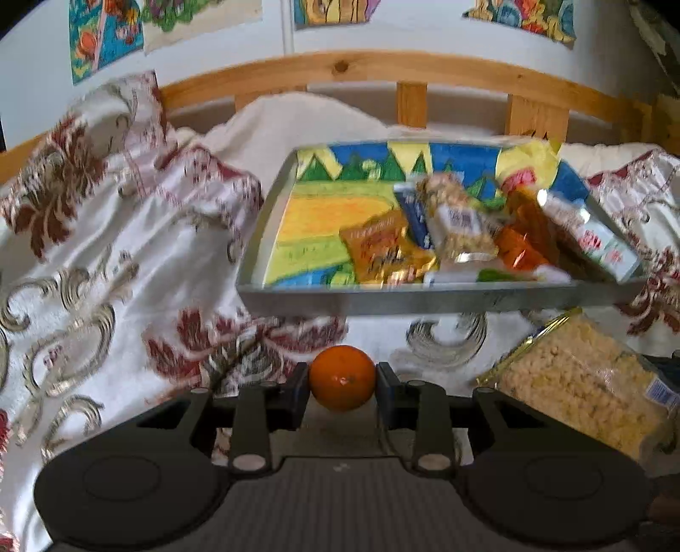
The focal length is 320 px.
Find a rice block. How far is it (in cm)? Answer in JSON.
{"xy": [586, 382], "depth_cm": 12.0}
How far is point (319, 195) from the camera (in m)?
0.342
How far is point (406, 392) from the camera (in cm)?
10.6
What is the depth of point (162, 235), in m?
0.230
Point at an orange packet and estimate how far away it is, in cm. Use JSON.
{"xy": [520, 249], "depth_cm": 21.2}
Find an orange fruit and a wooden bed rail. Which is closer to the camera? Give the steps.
Orange fruit: at (342, 383), depth ≈ 13.6 cm
Wooden bed rail: at (382, 68), depth ≈ 37.7 cm
Comparison: 13.6 < 37.7
Answer: orange fruit
